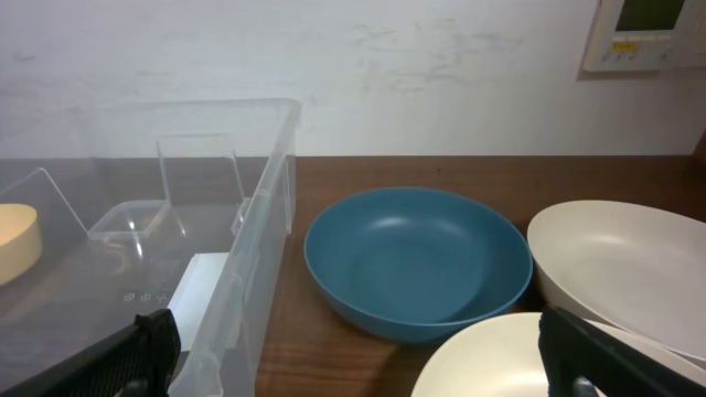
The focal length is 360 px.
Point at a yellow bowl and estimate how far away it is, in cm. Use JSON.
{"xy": [20, 237], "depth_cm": 35.5}
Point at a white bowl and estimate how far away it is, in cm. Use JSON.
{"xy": [619, 251], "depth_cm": 37.7}
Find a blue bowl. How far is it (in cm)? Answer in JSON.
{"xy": [417, 257], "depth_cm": 37.7}
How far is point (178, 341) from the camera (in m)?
0.099
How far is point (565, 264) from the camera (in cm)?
36.6
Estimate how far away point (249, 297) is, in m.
0.227
